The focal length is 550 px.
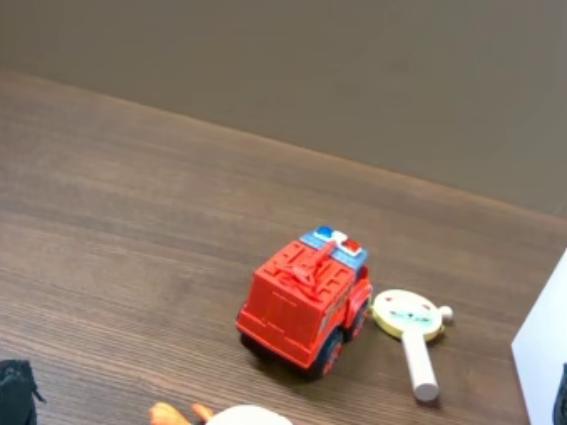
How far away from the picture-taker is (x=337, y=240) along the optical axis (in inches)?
13.54

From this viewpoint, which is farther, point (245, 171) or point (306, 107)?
point (306, 107)

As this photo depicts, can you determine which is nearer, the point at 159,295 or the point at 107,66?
the point at 159,295

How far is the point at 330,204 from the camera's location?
52.7 cm

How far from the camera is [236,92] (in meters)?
0.61

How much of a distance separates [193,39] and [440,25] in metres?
0.26

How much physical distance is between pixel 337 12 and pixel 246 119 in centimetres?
15.7

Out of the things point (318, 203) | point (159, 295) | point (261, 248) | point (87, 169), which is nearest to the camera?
point (159, 295)

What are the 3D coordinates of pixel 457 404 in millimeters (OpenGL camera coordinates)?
(109, -120, -341)

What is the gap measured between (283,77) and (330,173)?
11.7cm

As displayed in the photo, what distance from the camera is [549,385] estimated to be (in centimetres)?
32.8

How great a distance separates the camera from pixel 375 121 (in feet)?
1.96

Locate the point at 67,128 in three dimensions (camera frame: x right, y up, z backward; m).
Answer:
(-0.214, 0.084, -0.542)

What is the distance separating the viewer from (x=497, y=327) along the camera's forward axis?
417 mm

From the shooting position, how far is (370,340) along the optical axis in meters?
0.38

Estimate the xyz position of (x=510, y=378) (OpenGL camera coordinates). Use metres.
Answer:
(0.157, -0.114, -0.371)

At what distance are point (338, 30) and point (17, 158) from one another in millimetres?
331

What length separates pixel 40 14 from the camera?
1.967ft

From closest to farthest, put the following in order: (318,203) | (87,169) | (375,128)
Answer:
(87,169) → (318,203) → (375,128)

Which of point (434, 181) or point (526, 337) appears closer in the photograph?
point (526, 337)

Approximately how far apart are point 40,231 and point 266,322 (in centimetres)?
19.2

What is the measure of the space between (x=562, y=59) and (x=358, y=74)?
8.12 inches

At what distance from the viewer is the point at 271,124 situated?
0.62m
